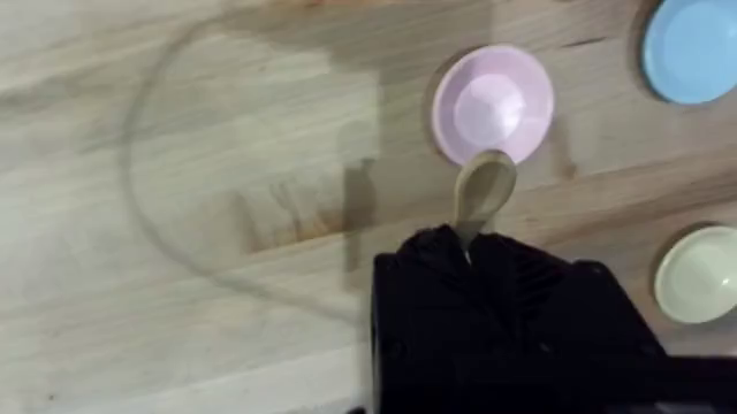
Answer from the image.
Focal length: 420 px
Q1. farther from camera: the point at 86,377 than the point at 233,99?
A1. Yes

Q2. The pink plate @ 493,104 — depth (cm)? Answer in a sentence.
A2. It's roughly 27.6 cm from the lens.

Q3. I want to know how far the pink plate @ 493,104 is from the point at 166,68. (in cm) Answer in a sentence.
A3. It's about 20.9 cm.

